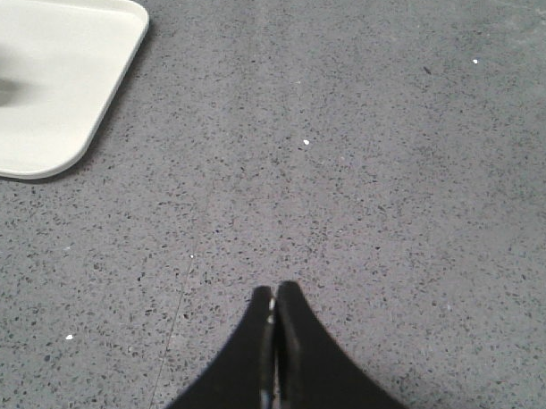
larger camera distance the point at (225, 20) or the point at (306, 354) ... The point at (225, 20)
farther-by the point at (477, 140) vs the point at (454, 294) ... 83mm
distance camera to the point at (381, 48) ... 429mm
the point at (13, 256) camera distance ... 274mm
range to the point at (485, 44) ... 445mm
